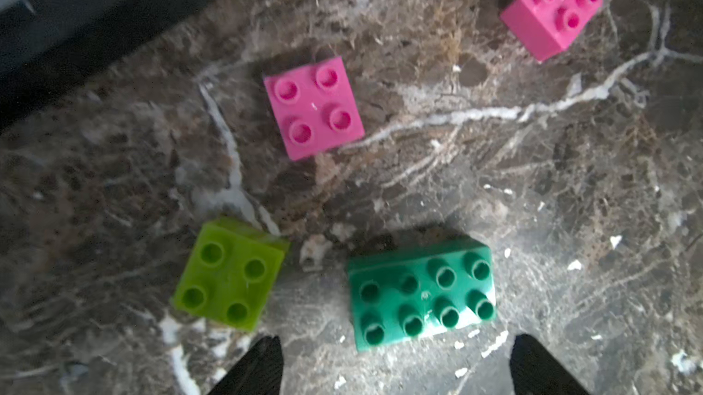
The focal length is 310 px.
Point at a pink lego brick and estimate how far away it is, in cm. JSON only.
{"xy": [557, 4], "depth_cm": 14.4}
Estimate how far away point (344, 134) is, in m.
0.127
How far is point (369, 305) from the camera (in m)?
0.126
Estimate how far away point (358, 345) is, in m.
0.129
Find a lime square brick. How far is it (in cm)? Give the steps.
Position in the image: (237, 256)
Opposite edges: (189, 257), (270, 291)
Size in pixels = √((270 − 189)² + (291 − 257)²) = 88 px
True size ≈ 3.2 cm
Depth = focal length × true size ÷ size in pixels = 310 × 3.2 ÷ 88 = 11.3 cm
